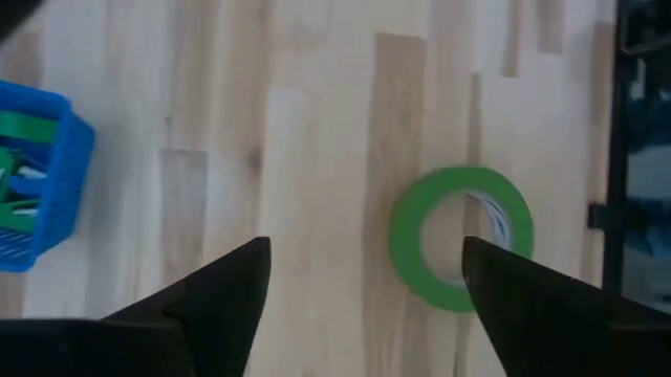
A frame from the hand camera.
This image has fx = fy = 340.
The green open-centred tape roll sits 8 in from the gripper's fingertips.
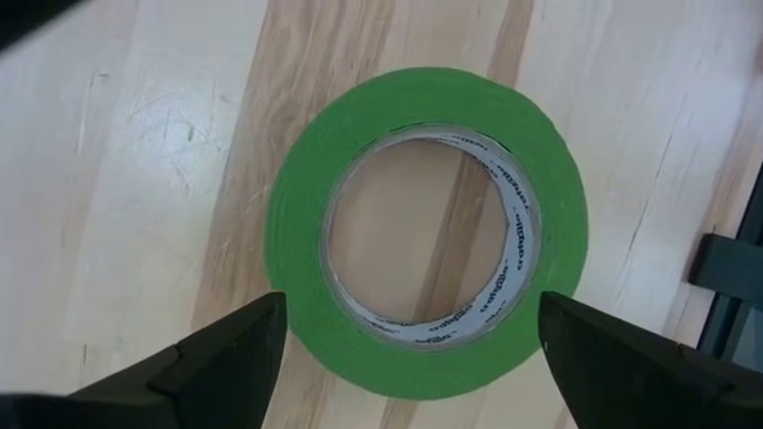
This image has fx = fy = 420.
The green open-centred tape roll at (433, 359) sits 3 in from the gripper's fingertips.
